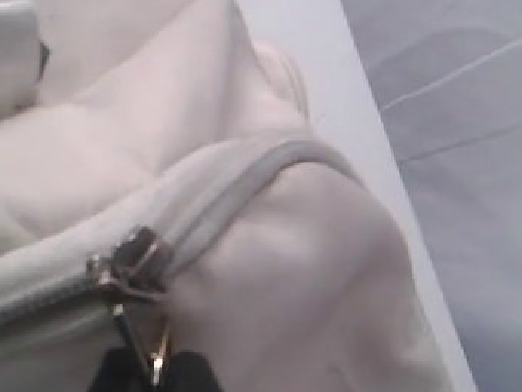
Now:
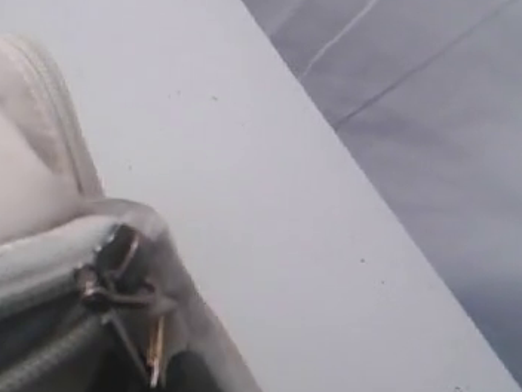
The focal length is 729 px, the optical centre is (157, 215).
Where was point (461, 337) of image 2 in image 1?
[458, 364]
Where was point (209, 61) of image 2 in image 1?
[323, 88]
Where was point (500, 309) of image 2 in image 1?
[489, 351]
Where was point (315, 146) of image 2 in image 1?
[385, 180]
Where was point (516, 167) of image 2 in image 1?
out of view
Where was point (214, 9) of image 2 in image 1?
[334, 46]
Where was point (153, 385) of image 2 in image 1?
on the gripper
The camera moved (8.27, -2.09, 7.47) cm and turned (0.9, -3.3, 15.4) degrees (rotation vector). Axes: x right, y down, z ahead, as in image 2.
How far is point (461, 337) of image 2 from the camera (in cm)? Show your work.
In image 1: (458, 364)
Lens distortion: small
With the camera's turn undone = (458, 364) rotated by (-0.9, 3.3, -15.4) degrees = (540, 286)
Disparity in x = 540 - 461 = 79 px
Pixels from centre = 540 - 157 = 383 px
Depth = (focal length * move right - pixels from centre * move ahead) / disparity = (729 * 8.27 - 383 * 7.47) / 79 = (6028.83 - 2861.01) / 79 = 3167.82 / 79 = 40.1 cm
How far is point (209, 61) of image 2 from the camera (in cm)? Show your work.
In image 1: (323, 88)
Lens distortion: small
With the camera's turn undone = (323, 88) rotated by (-0.9, 3.3, -15.4) degrees = (328, 52)
Disparity in x = 328 - 209 = 119 px
Pixels from centre = 328 - 157 = 171 px
Depth = (focal length * move right - pixels from centre * move ahead) / disparity = (729 * 8.27 - 171 * 7.47) / 119 = (6028.83 - 1277.37) / 119 = 4751.46 / 119 = 39.9 cm
